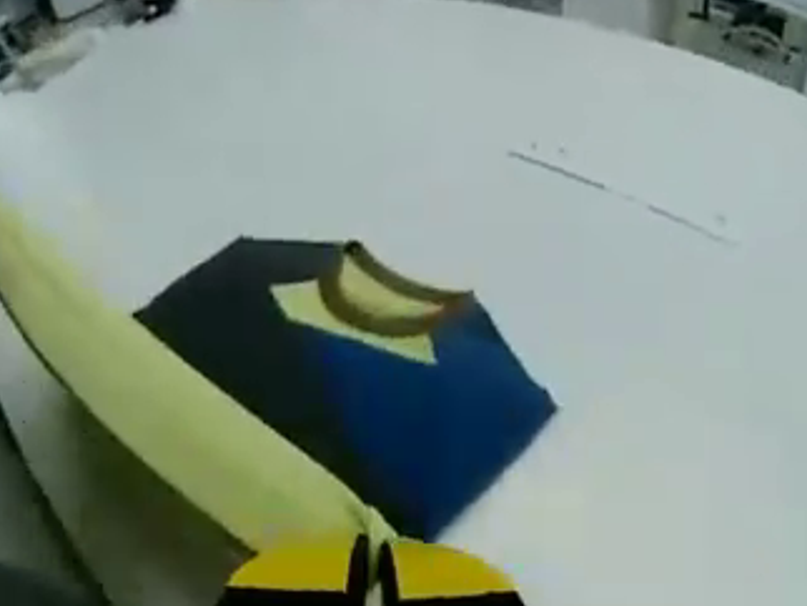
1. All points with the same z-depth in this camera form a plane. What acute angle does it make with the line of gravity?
about 45 deg
